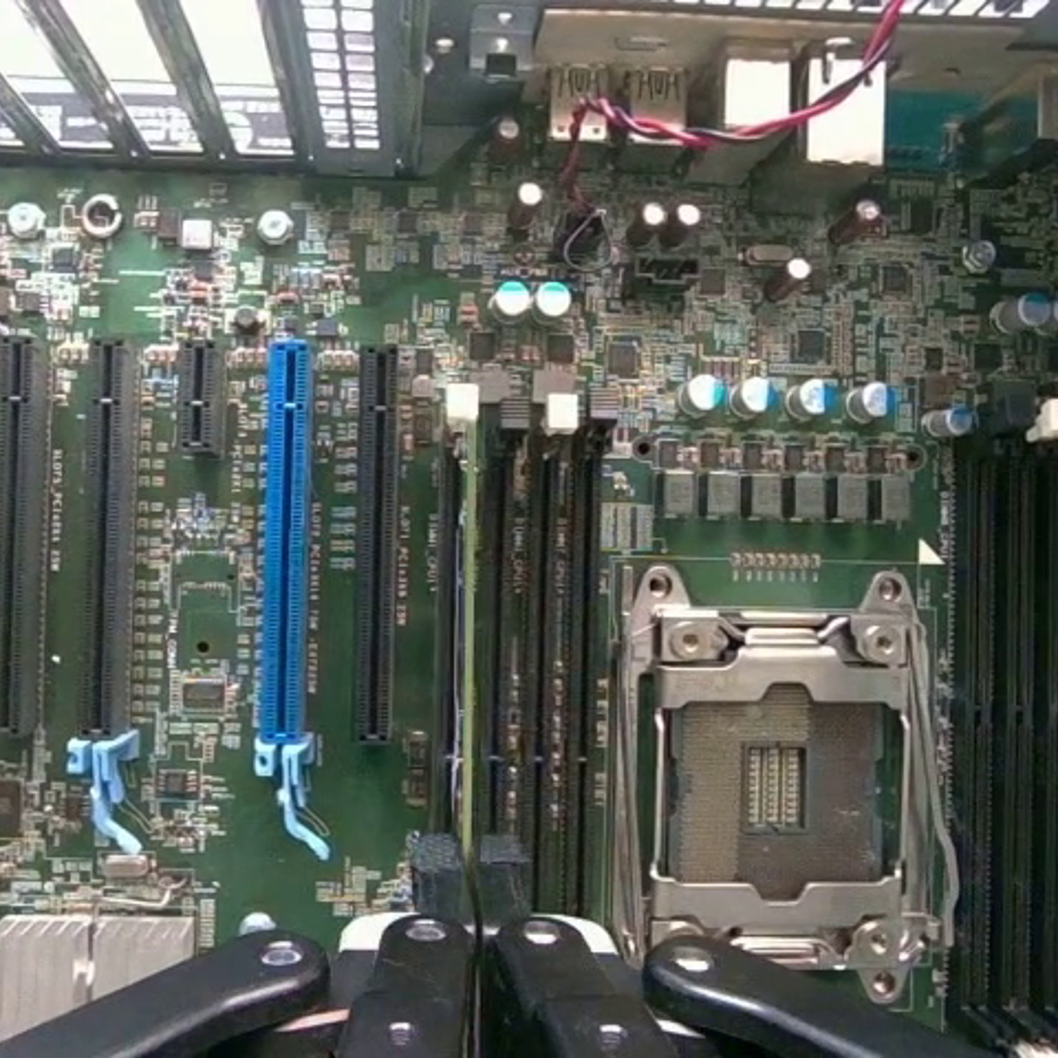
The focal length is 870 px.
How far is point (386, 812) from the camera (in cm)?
20.6
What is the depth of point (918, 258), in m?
0.213
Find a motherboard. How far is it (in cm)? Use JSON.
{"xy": [322, 523], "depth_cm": 20.7}
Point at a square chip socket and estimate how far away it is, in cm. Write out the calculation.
Location: (799, 847)
Endpoints: (616, 778), (935, 788)
Size in pixels = sqrt((935 - 616)**2 + (788 - 778)**2) = 319 px
Real size ~ 7.8 cm
Distance from the camera = focal length * real size / size in pixels = 870 * 7.8 / 319 = 21.3 cm
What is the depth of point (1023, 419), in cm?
19.5
